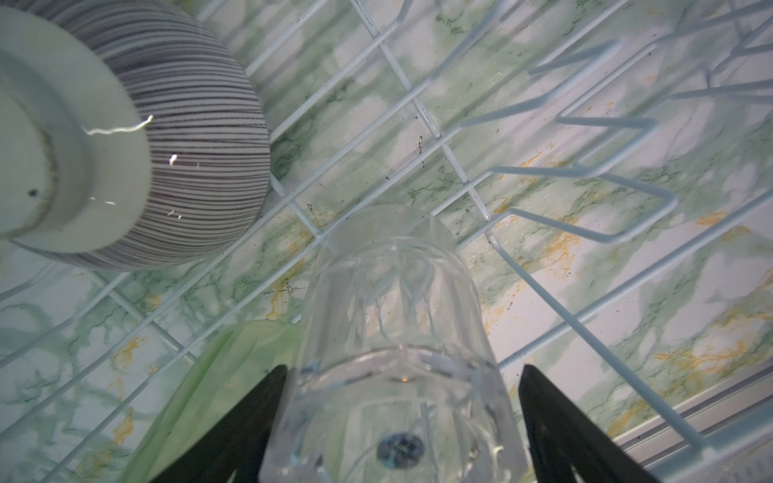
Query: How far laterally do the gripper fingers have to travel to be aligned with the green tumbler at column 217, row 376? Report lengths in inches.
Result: 3in left
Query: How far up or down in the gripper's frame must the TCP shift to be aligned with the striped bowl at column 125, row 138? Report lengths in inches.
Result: 3in up
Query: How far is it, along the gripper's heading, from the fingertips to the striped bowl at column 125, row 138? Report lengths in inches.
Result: approx. 1in
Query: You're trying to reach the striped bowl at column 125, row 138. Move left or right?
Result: left
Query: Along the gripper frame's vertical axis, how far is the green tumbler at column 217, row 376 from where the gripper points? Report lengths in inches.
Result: 1in down
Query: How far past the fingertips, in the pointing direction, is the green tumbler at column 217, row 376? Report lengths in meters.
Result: approx. 0.02m
